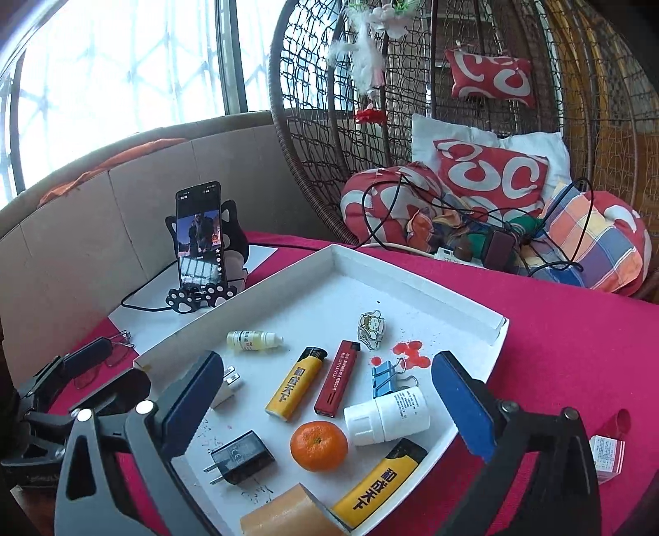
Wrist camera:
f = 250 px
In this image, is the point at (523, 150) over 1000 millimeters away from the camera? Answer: No
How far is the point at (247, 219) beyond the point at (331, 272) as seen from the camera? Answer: 259 millimeters
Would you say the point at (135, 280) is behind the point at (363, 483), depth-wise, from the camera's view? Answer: Yes
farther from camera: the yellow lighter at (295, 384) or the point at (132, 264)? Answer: The point at (132, 264)
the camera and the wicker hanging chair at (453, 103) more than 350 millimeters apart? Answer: Yes
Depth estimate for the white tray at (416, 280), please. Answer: 275 millimeters
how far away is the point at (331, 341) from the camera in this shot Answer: 262 millimeters
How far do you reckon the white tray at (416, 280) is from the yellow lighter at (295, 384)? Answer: 170 millimeters
